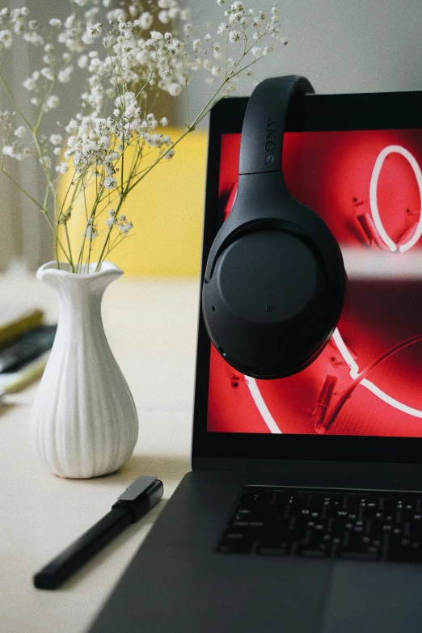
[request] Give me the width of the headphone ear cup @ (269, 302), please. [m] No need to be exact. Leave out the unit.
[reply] 0.08
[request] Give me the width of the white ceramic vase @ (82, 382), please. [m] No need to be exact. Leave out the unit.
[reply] 0.06
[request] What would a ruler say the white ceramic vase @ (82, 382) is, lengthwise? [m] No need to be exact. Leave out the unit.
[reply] 0.14
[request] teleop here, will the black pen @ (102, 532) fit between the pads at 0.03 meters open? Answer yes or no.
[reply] Yes
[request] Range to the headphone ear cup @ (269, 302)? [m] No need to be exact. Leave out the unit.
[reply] 0.67
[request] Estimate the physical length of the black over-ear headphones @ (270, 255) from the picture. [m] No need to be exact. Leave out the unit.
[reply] 0.18
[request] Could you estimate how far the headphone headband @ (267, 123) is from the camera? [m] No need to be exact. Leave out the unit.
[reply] 0.70
